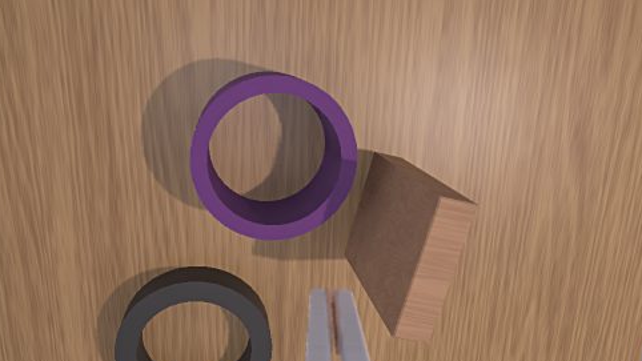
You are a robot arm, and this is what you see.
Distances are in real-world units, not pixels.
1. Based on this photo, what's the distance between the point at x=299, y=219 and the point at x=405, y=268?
Approximately 7.0 cm.
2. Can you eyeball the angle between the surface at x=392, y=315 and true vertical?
Approximately 1°.
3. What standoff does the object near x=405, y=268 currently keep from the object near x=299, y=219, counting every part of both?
Approximately 2.4 cm.
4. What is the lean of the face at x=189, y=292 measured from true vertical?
Approximately 90°.
